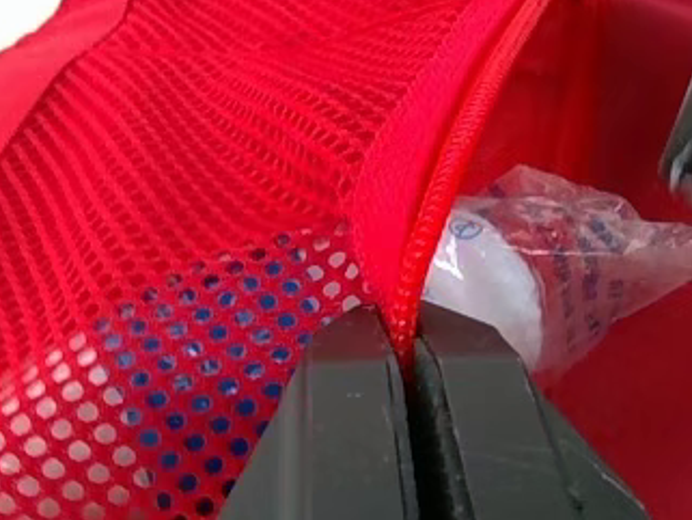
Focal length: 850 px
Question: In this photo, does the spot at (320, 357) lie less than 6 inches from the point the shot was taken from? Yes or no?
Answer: Yes

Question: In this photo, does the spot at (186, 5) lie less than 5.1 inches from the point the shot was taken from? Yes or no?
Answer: No

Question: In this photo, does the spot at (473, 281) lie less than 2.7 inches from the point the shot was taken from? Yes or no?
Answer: No

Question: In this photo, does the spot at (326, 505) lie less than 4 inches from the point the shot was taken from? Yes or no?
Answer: Yes

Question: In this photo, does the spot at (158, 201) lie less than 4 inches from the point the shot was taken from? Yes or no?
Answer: No

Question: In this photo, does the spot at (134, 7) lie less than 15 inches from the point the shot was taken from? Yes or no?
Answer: Yes

